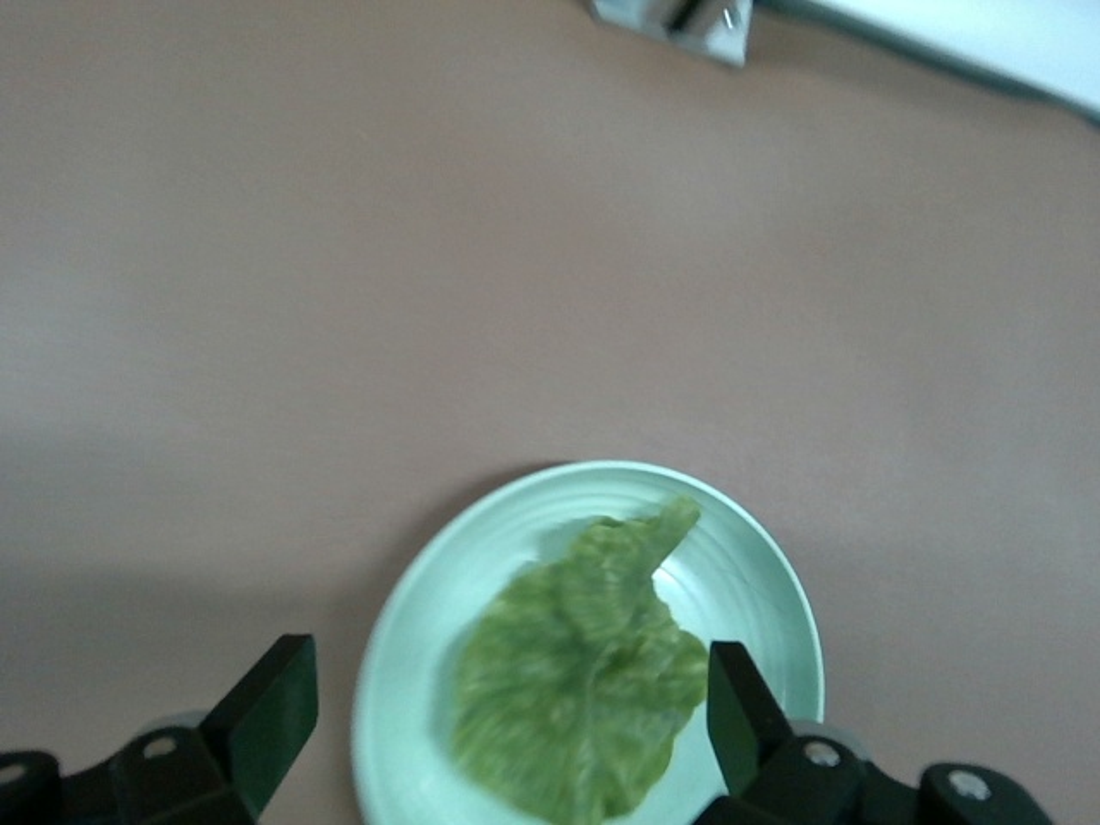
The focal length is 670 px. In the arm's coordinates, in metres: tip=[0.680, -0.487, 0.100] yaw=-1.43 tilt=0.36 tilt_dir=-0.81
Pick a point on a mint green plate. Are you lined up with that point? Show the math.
Mint green plate: at (755, 574)
Spot straight below the gripper: (456, 609)
Offset right in the picture ≈ 0.128 m
Offset up in the picture ≈ 0.008 m
Picture right, in the arm's axes = (cos(yaw), sin(yaw)) = (cos(-1.43), sin(-1.43)) = (0.140, -0.990)
Picture up, in the arm's axes = (-sin(yaw), cos(yaw)) = (0.990, 0.140)
Move = offset right × picture right + offset up × picture up = 0.128 × (0.140, -0.990) + 0.008 × (0.990, 0.140) = (0.026, -0.126) m
New position = tip + move = (0.680, -0.487) + (0.026, -0.126) = (0.706, -0.613) m
Length of the move = √(0.026² + (-0.126)²) = 0.129 m
Lined up (within 0.02 m)? 0.129 ≥ 0.02, so no
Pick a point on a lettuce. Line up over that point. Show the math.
Lettuce: at (576, 676)
Spot straight below the gripper: (456, 609)
Offset right in the picture ≈ 0.047 m
Offset up in the picture ≈ -0.029 m
Picture right, in the arm's axes = (cos(yaw), sin(yaw)) = (cos(-1.43), sin(-1.43)) = (0.140, -0.990)
Picture up, in the arm's axes = (-sin(yaw), cos(yaw)) = (0.990, 0.140)
Move = offset right × picture right + offset up × picture up = 0.047 × (0.140, -0.990) + (-0.029) × (0.990, 0.140) = (-0.022, -0.051) m
New position = tip + move = (0.680, -0.487) + (-0.022, -0.051) = (0.658, -0.538) m
Length of the move = √((-0.022)² + (-0.051)²) = 0.056 m
Lined up to begin with (within 0.02 m)? 0.056 ≥ 0.02, so no
